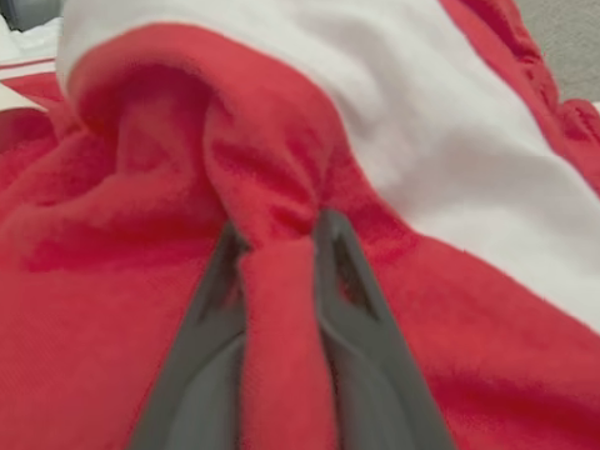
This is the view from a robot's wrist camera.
Along the viewing direction, how far away is the spot at pixel (436, 86)? A rough figure will do. Answer in a sentence. -> The camera sees the spot at pixel (436, 86) at a depth of 0.11 m.
Could you estimate how far the spot at pixel (480, 235) is from the camera? A rough figure will do. Answer in a sentence. -> In this image, the depth of the spot at pixel (480, 235) is roughly 0.11 m.
How far off is the spot at pixel (573, 35) from whoever took this picture? A rough figure will do. Answer in a sentence. -> Looking through the camera, the spot at pixel (573, 35) is about 0.28 m away.
Estimate the true distance between the spot at pixel (573, 35) and the spot at pixel (535, 234). A rough figure will do. Answer in a sentence. -> The straight-line distance between the spot at pixel (573, 35) and the spot at pixel (535, 234) is 0.21 m.
Give me the depth of the spot at pixel (451, 134). A rough figure will do. Answer in a sentence. -> The camera sees the spot at pixel (451, 134) at a depth of 0.11 m.
Find the distance between the spot at pixel (580, 221) and the camera. A rough figure will do. Answer in a sentence. -> Seen from the camera, the spot at pixel (580, 221) lies at a depth of 0.11 m.
What depth would a depth sensor at the camera report for the spot at pixel (448, 224)? A rough figure will do. Answer in a sentence. -> Along the camera's viewing axis, the spot at pixel (448, 224) is 0.11 m out.
